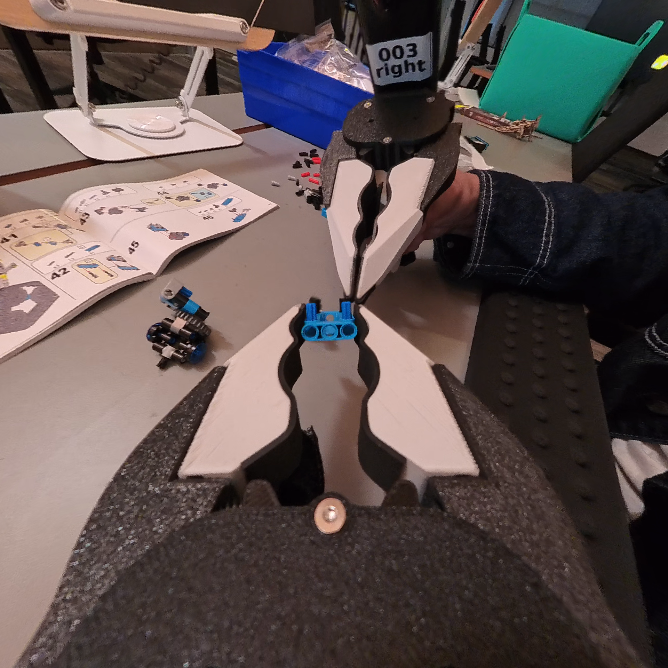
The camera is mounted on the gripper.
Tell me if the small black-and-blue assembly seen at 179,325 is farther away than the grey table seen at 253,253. No
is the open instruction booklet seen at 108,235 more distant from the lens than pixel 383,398 Yes
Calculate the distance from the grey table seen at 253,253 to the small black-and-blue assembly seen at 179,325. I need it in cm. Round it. About 13 centimeters
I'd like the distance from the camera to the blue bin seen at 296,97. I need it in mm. About 479 millimeters
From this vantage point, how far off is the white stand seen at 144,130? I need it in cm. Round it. About 40 centimeters
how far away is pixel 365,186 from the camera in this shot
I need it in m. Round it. About 0.18 meters
